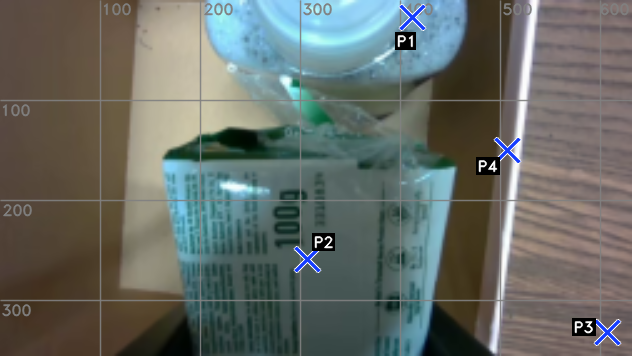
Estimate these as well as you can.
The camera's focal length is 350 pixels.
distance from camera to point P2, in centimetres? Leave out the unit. 6.5
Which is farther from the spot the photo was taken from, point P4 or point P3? point P3
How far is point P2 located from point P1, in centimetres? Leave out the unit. 7.9
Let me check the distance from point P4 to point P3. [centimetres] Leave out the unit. 17.1
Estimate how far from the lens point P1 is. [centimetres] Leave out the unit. 10.3
